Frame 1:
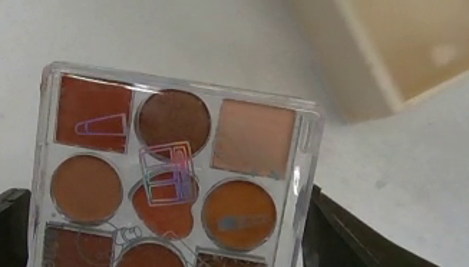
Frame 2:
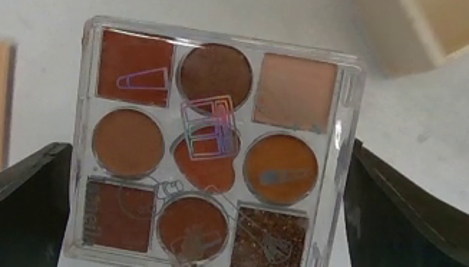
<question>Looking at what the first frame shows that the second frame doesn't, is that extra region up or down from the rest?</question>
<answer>Up</answer>
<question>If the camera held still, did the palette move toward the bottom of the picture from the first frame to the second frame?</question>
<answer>No</answer>
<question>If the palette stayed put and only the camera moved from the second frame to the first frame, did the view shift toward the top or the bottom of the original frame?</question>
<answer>The top</answer>
